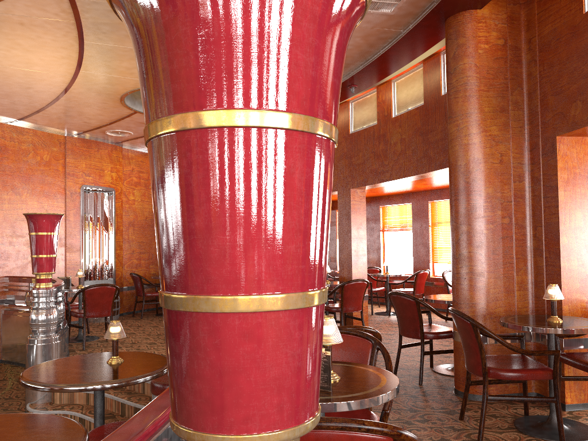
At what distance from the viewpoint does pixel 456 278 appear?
13.8 ft

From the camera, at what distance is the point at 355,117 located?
725 centimetres

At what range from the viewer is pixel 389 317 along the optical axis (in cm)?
874

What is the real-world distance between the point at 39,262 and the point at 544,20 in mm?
5064

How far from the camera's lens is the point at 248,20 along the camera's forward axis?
0.61 m

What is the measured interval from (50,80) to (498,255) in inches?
203

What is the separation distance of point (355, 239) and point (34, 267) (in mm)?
4102

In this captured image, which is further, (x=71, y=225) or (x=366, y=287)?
(x=71, y=225)

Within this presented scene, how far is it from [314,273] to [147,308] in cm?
995

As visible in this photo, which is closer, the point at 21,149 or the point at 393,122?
the point at 393,122

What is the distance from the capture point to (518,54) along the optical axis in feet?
13.7

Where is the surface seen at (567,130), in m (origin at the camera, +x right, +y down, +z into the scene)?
(2.00, -0.71, 3.72)

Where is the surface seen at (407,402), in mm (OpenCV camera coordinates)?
(905, 1388, 4045)

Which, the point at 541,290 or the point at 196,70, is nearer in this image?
the point at 196,70

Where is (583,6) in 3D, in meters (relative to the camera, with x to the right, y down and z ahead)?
(2.02, -1.54, 3.55)

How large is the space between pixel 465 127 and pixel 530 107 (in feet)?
1.81

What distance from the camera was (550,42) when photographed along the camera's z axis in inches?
154

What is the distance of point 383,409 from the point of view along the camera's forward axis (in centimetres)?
210

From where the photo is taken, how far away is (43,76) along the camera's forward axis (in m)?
5.73

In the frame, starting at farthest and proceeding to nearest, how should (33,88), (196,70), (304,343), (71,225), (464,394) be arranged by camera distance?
(71,225), (33,88), (464,394), (304,343), (196,70)

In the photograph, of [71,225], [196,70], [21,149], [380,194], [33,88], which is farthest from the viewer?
[380,194]

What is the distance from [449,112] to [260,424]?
4.08 metres

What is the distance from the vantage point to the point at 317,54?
2.16 ft
